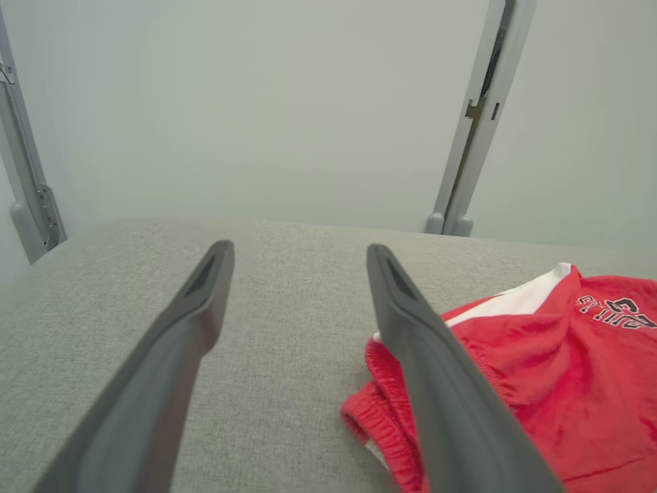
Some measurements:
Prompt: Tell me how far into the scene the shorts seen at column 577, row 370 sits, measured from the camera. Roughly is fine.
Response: 10 inches

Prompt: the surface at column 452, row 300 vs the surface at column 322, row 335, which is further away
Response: The surface at column 452, row 300

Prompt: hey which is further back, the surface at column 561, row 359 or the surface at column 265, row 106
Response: The surface at column 265, row 106

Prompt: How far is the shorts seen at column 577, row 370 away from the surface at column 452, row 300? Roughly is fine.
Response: 4 inches

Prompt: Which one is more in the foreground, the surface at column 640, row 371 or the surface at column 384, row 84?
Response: The surface at column 640, row 371

